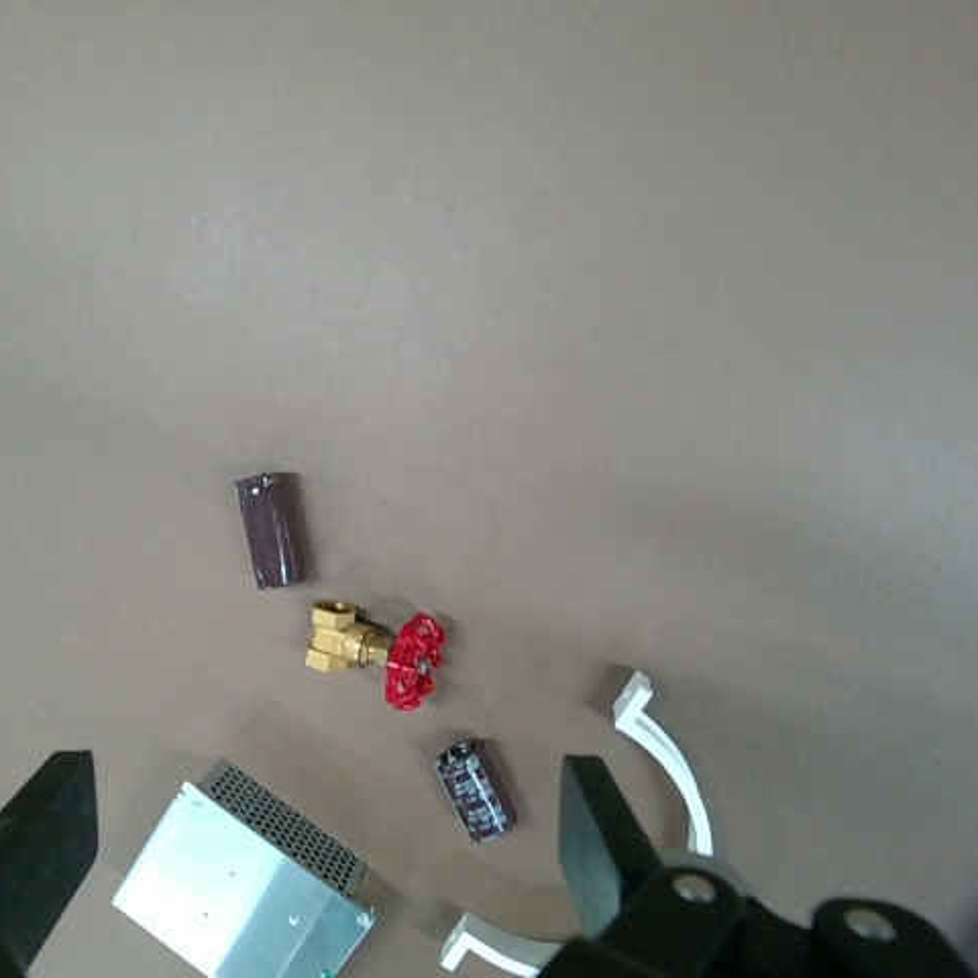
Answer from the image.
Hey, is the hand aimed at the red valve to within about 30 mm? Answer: no
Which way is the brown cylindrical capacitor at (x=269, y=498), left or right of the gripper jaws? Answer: Should be left.
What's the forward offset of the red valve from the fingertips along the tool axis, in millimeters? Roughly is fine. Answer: It's 232 mm.
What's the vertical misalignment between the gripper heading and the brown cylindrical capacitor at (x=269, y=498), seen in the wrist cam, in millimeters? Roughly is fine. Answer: Around 39 mm up, I think.
